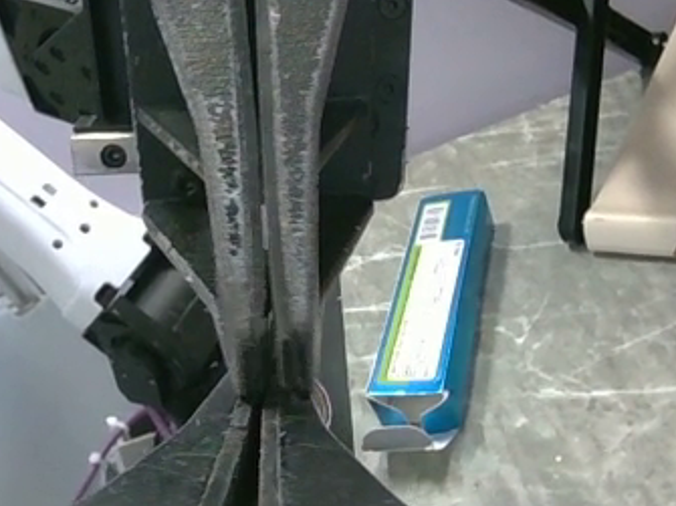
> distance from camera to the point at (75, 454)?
0.605m
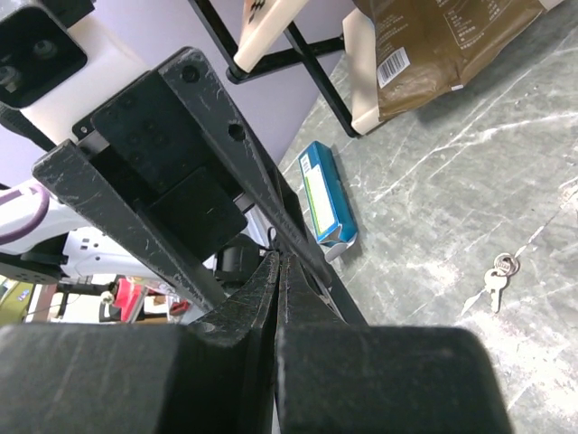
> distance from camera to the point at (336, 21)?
0.682m
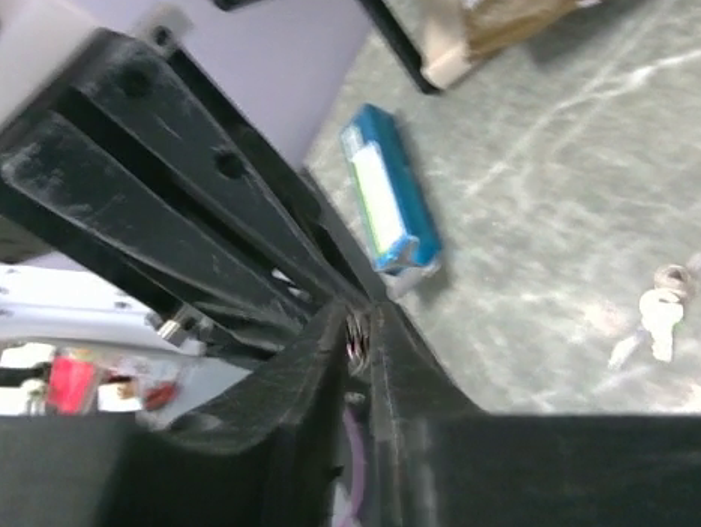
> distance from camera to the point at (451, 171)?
0.527m
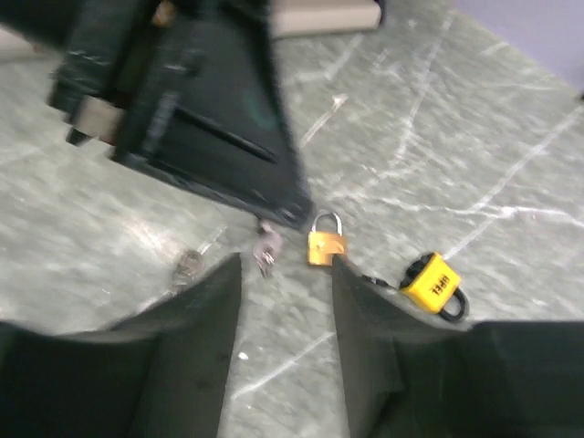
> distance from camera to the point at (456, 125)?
0.445m
